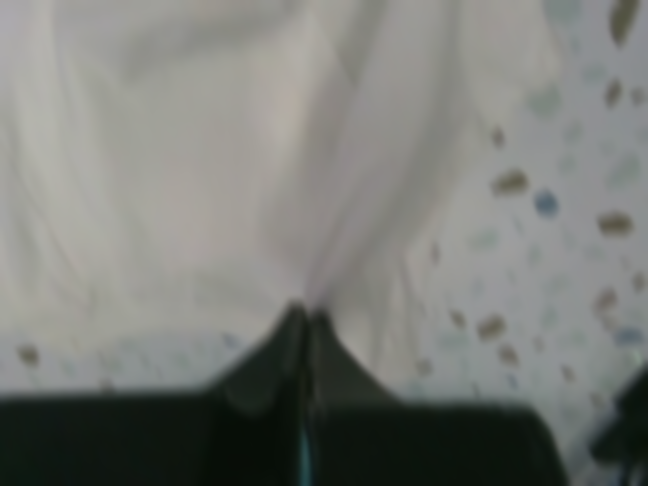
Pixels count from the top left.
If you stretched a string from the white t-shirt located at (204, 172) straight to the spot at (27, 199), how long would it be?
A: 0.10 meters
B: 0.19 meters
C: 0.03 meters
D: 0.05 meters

A

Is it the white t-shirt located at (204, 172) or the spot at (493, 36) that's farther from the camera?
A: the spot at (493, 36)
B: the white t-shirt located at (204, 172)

B

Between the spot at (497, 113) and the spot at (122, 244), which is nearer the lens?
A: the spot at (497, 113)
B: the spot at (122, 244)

A

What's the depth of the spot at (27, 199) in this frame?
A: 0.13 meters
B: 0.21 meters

B

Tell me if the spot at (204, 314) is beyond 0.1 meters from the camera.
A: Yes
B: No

A

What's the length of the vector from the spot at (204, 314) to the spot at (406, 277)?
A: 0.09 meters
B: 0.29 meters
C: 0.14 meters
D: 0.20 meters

C

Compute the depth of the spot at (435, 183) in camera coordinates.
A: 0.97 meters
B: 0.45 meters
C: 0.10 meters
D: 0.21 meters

D

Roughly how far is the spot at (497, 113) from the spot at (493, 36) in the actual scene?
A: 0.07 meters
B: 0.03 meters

B

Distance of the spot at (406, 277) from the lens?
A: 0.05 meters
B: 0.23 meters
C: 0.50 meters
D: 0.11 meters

B

